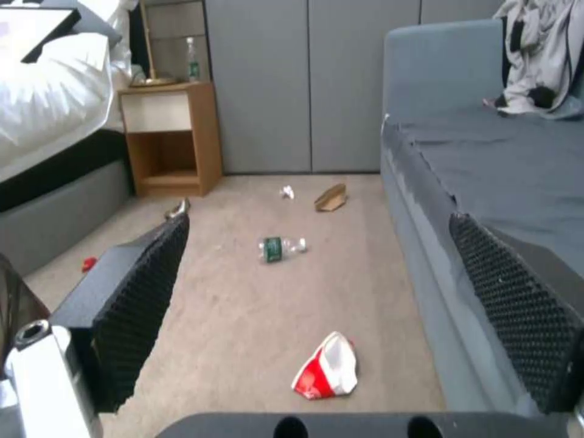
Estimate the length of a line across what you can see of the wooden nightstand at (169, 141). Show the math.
Physical size ≈ 48.9 cm
Opposite edges: (127, 146), (218, 136)
Apparent size = sqrt((218 - 127)^2 + (146 - 136)^2) = 92 px
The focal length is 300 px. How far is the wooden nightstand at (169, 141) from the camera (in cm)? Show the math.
Distance from the camera = focal length * physical size / apparent size = 300 * 48.9 / 92 = 159.5 cm
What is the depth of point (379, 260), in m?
1.061
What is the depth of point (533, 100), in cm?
109.5
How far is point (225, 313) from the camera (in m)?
0.874
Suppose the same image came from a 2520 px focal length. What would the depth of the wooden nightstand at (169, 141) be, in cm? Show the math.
Distance from the camera = focal length * physical size / apparent size = 2520 * 48.9 / 92 = 1339.4 cm
